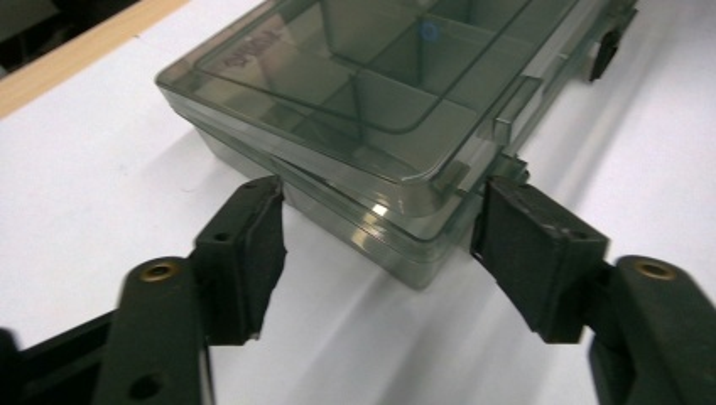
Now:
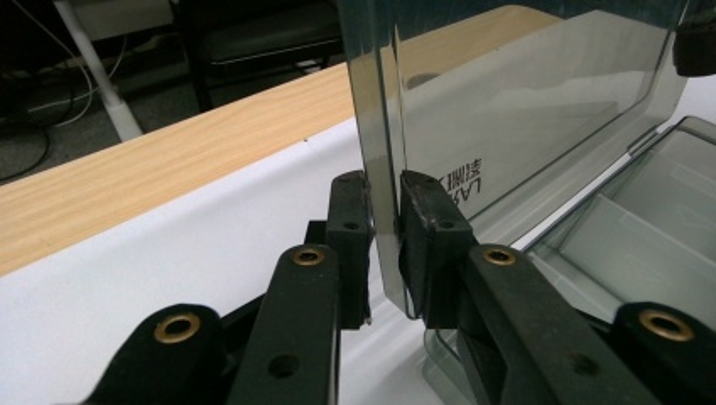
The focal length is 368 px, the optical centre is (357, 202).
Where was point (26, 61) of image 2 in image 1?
out of view
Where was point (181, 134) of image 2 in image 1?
[39, 68]
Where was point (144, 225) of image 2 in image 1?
[0, 127]
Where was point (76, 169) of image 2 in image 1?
out of view
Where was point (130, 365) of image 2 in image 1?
on the gripper
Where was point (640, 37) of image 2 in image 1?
out of view
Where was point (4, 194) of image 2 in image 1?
out of view
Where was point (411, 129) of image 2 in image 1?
out of view
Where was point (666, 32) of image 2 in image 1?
out of view
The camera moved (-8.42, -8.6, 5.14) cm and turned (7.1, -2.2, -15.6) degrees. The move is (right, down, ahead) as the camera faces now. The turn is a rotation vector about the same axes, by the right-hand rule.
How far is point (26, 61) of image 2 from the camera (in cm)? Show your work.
In image 1: out of view, so can't triangulate
Depth ≈ 138.3 cm
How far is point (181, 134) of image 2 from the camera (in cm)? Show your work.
In image 1: (39, 68)
Lens distortion: small
Without the rotation = (39, 68) rotated by (-7.1, 2.2, 15.6) degrees = (115, 49)
Disparity in y = 49 - 134 = -85 px
Pixels from centre = 49 - 202 = -153 px
Depth = (focal length * move down - pixels from centre * move ahead) / disparity = (368 * (-8.6) - (-153) * 5.14) / (-85) = (-3164.8 - (-786.42)) / (-85) = -2378.38 / (-85) = 28.0 cm
